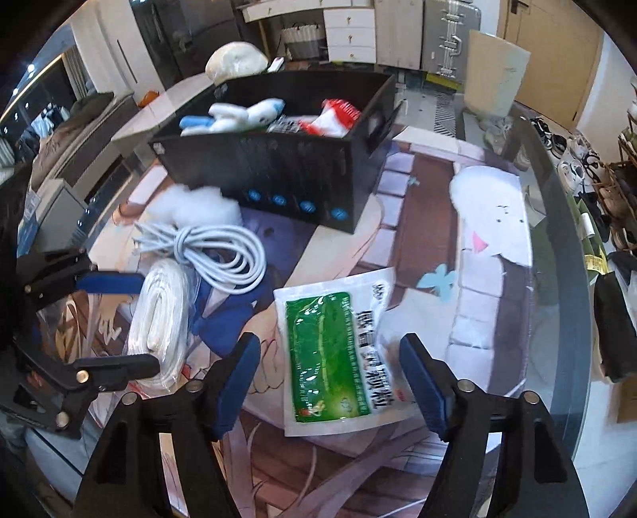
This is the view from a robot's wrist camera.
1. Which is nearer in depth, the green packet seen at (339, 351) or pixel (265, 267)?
the green packet seen at (339, 351)
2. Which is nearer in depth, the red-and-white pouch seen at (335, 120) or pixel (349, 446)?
pixel (349, 446)
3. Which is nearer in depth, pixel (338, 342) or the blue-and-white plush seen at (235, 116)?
pixel (338, 342)
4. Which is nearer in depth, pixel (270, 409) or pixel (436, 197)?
pixel (270, 409)
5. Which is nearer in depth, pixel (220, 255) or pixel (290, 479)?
pixel (290, 479)
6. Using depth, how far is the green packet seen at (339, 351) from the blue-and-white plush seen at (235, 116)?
195 millimetres
